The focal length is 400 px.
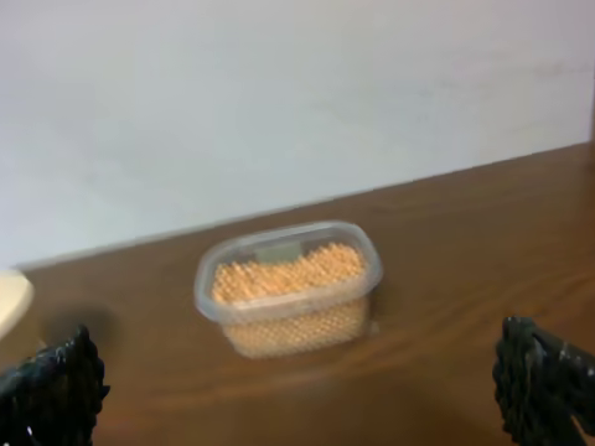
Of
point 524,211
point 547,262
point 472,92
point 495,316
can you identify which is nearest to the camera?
point 495,316

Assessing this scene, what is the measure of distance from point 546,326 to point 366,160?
13.82 inches

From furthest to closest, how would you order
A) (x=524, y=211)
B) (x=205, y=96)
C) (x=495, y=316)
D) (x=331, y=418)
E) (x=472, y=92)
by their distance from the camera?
1. (x=472, y=92)
2. (x=205, y=96)
3. (x=524, y=211)
4. (x=495, y=316)
5. (x=331, y=418)

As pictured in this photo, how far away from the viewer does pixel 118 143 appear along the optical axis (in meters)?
0.558

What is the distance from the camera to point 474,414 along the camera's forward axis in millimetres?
277

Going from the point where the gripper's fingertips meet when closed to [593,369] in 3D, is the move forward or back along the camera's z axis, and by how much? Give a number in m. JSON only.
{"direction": "back", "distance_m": 0.028}

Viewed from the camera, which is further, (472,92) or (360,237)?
(472,92)

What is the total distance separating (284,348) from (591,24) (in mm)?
623

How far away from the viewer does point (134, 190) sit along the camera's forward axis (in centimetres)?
59.0

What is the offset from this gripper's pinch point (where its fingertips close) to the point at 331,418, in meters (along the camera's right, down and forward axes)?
(0.027, 0.109, 0.200)

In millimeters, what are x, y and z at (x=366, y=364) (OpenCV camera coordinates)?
(56, 117, 332)

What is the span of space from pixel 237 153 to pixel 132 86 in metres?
0.165

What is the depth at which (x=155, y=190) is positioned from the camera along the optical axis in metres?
0.594

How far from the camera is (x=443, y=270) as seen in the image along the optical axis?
426 mm

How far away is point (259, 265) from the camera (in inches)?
15.90

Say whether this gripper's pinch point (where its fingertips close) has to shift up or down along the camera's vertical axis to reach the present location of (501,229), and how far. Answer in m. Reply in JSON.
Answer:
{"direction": "up", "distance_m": 0.026}

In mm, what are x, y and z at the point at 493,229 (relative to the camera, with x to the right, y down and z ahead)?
(231, 8, 476)

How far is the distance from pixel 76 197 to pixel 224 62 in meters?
0.293

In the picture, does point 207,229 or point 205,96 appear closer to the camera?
point 205,96

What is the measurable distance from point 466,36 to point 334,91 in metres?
0.197

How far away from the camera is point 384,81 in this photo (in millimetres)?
569

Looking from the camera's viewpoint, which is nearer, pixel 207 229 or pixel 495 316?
pixel 495 316

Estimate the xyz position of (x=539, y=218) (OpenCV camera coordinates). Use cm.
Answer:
(28.8, -0.5, 48.0)

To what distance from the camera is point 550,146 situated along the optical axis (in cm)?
64.8

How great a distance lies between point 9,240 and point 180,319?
359mm

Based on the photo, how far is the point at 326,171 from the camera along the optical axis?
61.7 centimetres

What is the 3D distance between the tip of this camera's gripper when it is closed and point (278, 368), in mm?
268
